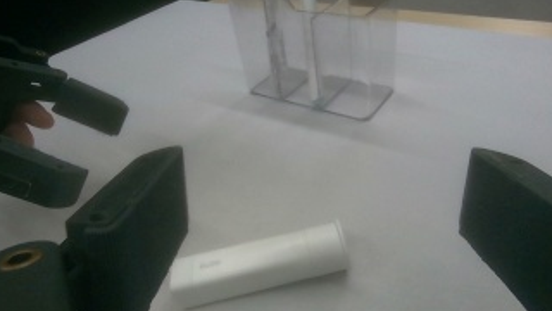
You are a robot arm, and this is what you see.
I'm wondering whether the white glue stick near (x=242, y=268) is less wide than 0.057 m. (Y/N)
Y
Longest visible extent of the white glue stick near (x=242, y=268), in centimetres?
8.7 cm
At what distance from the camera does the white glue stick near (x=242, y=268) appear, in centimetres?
18.1 cm
